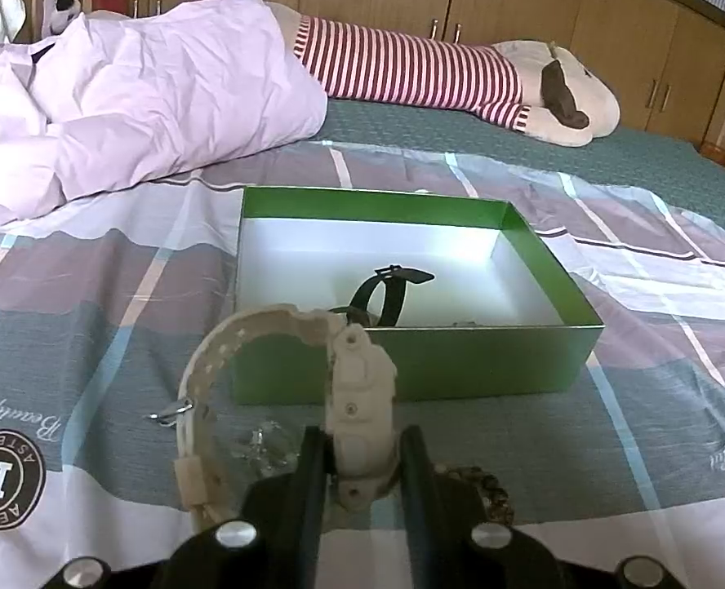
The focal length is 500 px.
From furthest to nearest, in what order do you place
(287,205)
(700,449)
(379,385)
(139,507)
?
(287,205)
(700,449)
(139,507)
(379,385)

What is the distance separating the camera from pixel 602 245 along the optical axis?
0.634m

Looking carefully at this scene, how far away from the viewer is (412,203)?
493mm

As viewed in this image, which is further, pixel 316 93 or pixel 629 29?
pixel 629 29

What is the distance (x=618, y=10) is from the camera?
1.159 m

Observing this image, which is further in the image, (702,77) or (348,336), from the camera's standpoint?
(702,77)

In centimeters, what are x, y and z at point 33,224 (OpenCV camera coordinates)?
(-37.2, -8.2, 47.6)

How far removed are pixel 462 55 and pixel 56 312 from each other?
0.988 m

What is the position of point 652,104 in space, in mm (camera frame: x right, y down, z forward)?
(940, -624, 1352)

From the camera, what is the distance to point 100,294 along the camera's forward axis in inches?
15.42

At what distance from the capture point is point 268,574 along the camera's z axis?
0.066m

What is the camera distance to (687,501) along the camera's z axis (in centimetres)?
30.8

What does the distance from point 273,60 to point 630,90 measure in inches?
47.10

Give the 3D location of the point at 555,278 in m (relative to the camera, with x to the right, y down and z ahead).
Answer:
(0.171, -0.015, 0.423)

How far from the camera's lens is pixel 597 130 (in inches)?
41.37

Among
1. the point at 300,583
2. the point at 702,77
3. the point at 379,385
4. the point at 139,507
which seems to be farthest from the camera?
the point at 702,77

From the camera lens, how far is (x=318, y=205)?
0.475 m

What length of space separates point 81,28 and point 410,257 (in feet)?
1.705

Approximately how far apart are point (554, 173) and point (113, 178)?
0.664 m

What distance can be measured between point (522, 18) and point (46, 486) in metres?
1.412

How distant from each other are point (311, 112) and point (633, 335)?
1.786ft

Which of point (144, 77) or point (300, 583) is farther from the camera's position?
point (144, 77)

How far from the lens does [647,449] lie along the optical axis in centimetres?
35.0
